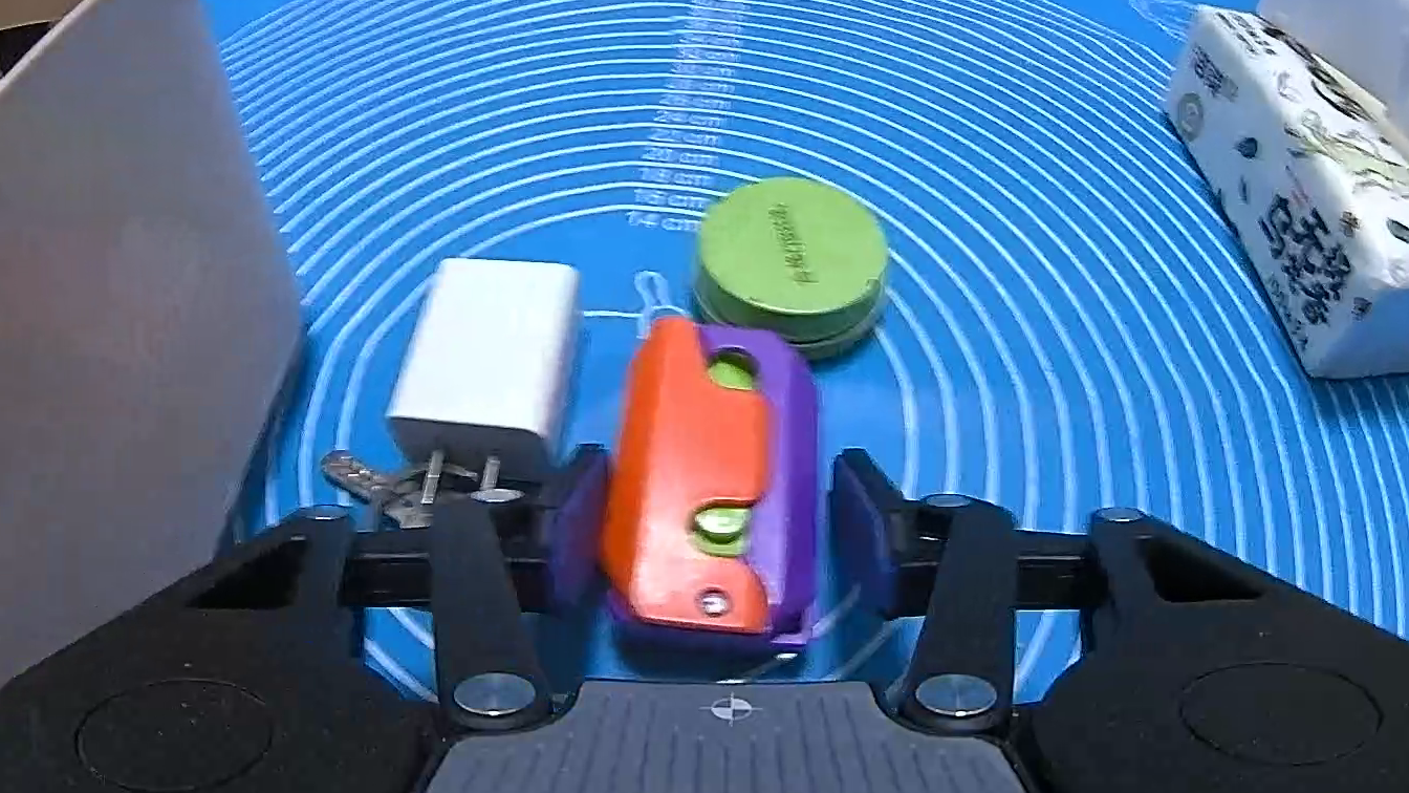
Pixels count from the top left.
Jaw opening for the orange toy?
Roughly 3.6 cm.
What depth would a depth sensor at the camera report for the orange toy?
The camera is 12.7 cm from the orange toy.
